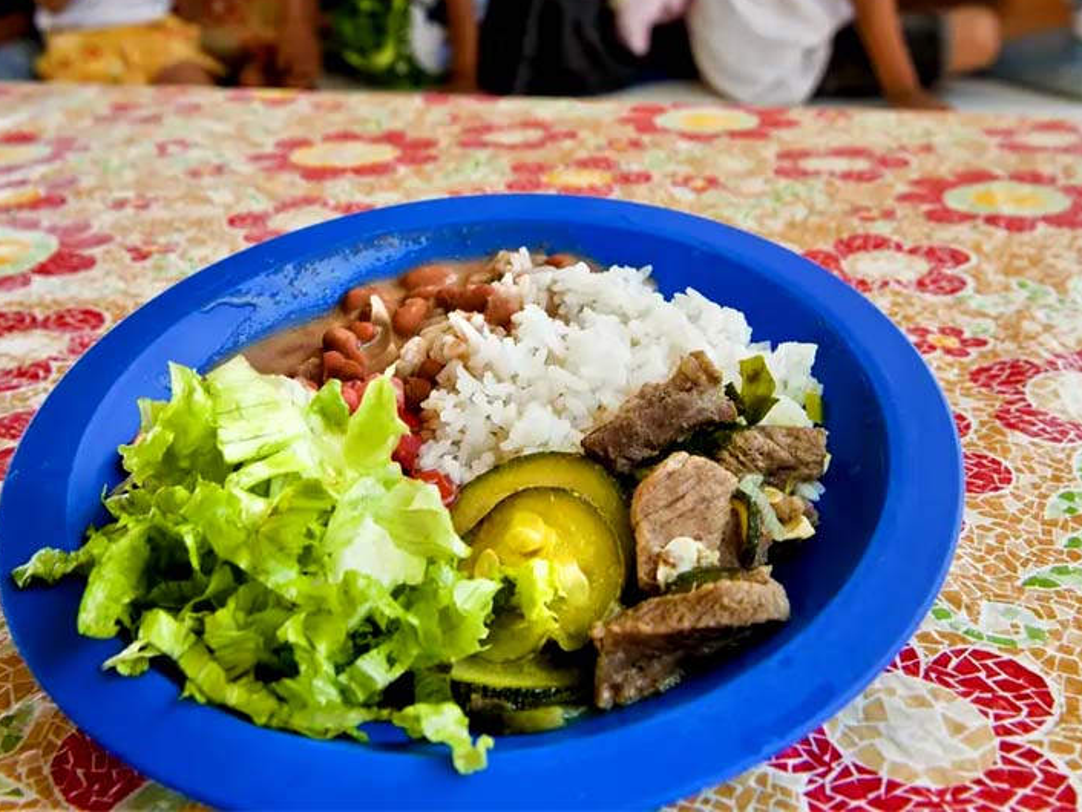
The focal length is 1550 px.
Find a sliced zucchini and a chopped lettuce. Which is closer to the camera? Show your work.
Sliced zucchini: pixel (546, 478), depth: about 34.8 cm
Chopped lettuce: pixel (281, 561), depth: about 31.2 cm
Compare the depths: 31.2 < 34.8
Answer: chopped lettuce
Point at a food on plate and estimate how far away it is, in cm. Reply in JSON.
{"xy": [463, 507], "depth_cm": 34.8}
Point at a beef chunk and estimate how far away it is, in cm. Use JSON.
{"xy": [679, 633], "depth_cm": 31.0}
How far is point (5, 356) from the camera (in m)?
0.501
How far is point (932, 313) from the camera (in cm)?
50.0
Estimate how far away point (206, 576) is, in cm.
32.2
